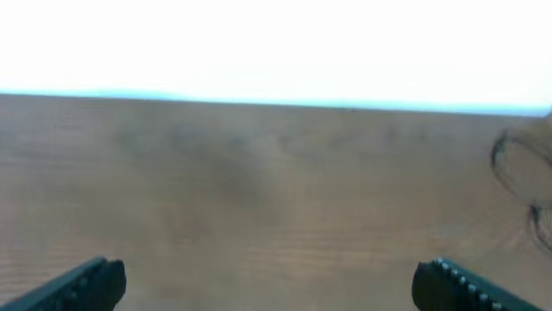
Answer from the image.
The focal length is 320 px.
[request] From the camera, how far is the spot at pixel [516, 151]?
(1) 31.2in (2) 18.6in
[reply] (1) 31.2in
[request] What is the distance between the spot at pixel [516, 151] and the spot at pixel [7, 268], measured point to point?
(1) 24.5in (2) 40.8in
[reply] (2) 40.8in
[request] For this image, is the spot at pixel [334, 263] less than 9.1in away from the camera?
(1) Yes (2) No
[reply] (2) No
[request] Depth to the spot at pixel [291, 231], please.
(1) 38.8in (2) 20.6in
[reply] (2) 20.6in
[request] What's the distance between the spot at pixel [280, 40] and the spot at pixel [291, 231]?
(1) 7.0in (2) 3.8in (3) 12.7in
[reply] (3) 12.7in
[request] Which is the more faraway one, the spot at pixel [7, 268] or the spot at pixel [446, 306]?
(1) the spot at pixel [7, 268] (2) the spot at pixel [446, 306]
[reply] (1) the spot at pixel [7, 268]
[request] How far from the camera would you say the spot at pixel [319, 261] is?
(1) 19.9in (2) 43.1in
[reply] (1) 19.9in
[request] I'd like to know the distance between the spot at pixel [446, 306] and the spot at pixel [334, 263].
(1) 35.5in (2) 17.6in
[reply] (2) 17.6in
